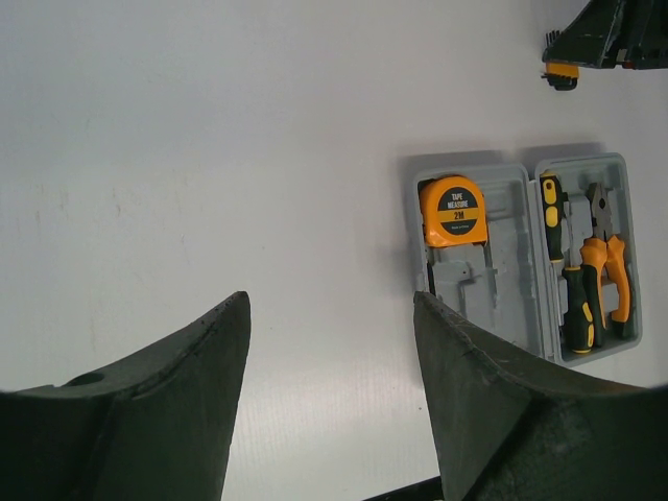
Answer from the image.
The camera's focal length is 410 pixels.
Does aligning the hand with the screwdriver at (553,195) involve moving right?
Yes.
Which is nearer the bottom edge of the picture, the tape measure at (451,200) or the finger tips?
The finger tips.
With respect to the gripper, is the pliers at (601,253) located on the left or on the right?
Right.
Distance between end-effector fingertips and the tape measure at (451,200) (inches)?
8.7 in.
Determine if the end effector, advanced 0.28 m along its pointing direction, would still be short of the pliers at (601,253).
No.
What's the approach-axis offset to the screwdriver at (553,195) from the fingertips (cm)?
19.5 cm.
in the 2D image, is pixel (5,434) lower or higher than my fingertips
Lower.
